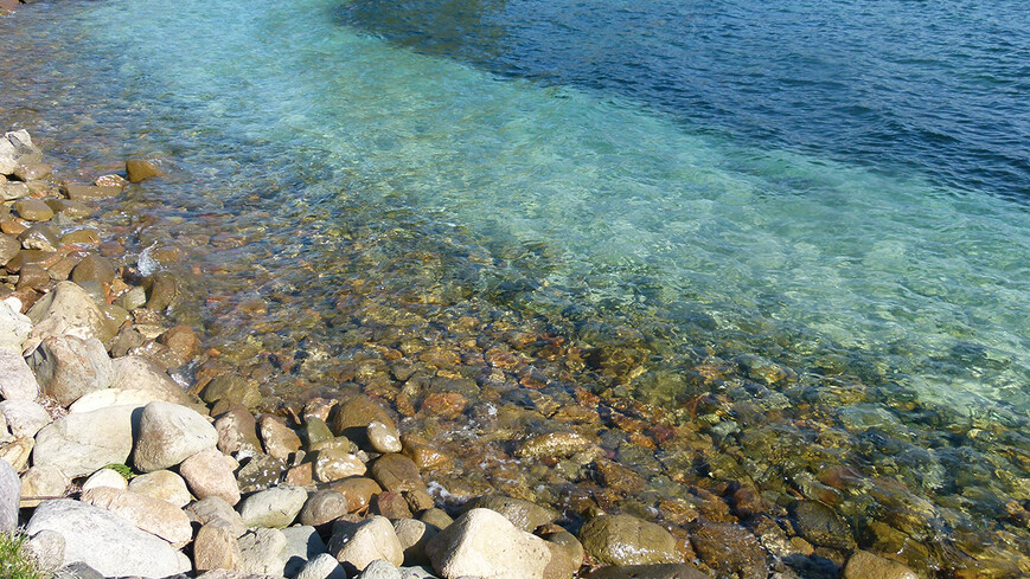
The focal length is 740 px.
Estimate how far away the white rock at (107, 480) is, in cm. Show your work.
Edge pixels: (81, 486), (128, 482)
Physical span ≈ 33.4 cm
Span in pixels = √((128 - 81)² + (486 - 482)²) = 47 px
Distance = focal length · physical span / span in pixels = 740 · 33.4 / 47 = 525.9 cm
